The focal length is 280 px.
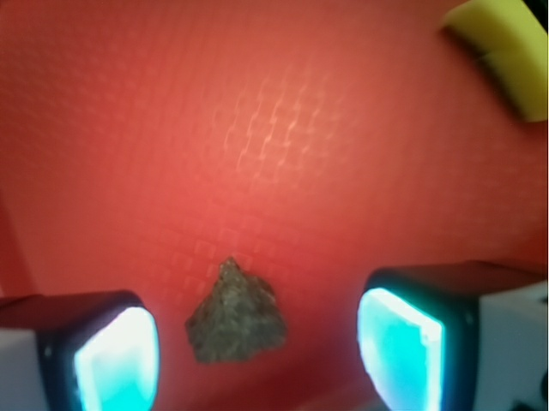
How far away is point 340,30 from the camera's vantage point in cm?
11.8

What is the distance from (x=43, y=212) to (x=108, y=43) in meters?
0.087

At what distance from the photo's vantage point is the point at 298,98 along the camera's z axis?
4.78 inches

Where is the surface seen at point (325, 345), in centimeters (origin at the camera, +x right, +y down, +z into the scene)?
(2.7, 5.6, 11.5)

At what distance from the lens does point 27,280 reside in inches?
4.94

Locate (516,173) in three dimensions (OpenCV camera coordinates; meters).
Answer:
(0.107, -0.015, 0.109)

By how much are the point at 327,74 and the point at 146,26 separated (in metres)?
0.087

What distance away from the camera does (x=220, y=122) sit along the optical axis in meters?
0.124

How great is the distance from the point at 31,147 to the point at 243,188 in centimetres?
10.7

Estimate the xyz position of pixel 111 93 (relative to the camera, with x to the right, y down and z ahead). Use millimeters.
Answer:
(-70, -54, 127)

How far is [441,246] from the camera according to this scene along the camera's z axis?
112 millimetres

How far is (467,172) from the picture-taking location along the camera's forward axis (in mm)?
112

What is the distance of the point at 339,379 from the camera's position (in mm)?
114

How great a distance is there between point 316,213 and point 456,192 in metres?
0.058

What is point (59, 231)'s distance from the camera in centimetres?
12.9

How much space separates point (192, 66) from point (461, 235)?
5.40 inches

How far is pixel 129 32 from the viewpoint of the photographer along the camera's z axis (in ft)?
0.418
